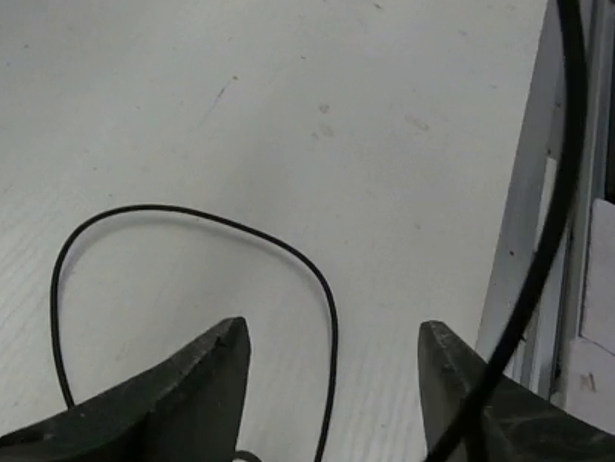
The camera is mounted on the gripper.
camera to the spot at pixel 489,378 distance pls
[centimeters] Around 9.9 centimeters.
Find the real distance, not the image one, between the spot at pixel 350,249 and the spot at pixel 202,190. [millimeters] About 71 millimeters apart.
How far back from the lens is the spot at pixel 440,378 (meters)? It's 0.103 meters away.
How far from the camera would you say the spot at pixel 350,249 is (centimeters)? The camera is 26.9 centimeters from the spot at pixel 350,249.
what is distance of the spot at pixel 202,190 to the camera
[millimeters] Roughly 272 millimeters.
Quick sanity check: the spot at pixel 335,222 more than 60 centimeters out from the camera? no
